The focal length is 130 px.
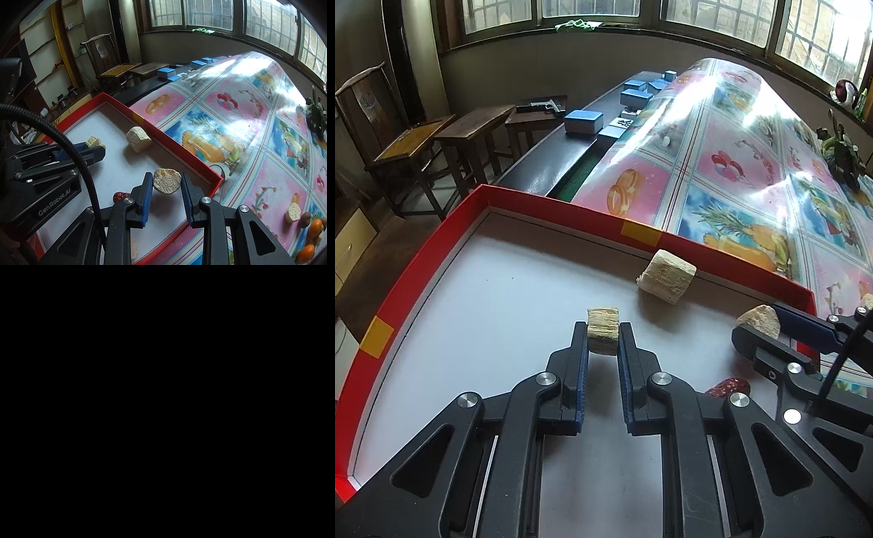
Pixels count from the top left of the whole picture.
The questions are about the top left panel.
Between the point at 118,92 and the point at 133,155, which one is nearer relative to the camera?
the point at 133,155

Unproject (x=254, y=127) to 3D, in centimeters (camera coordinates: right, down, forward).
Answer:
(16.7, -3.3, 18.8)

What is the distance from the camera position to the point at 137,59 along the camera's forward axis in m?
1.451

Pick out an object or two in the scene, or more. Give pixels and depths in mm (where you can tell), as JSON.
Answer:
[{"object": "red date", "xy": [120, 196]}, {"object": "red wall", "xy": [184, 155], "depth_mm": 139}, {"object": "rounder pale chunk", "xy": [167, 181], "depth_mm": 116}, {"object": "table", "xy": [255, 126], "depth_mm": 189}, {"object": "brown round fruit", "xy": [305, 219]}]

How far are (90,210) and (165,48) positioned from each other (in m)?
1.731

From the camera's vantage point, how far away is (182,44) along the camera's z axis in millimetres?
1077

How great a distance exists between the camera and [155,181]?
116mm

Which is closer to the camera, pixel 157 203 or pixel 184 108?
pixel 157 203

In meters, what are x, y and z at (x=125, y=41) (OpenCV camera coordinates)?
(-0.492, -1.320, 1.140)

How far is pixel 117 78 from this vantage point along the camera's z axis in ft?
3.480

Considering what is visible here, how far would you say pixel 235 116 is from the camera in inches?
8.03

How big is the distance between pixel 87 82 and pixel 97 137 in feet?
5.955

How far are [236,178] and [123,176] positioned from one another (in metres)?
0.143

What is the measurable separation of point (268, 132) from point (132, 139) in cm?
24.1

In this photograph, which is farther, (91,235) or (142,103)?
(142,103)

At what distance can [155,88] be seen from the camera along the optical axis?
0.883ft

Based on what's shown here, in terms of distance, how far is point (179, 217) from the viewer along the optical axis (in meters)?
0.115

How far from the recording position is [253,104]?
0.211 metres
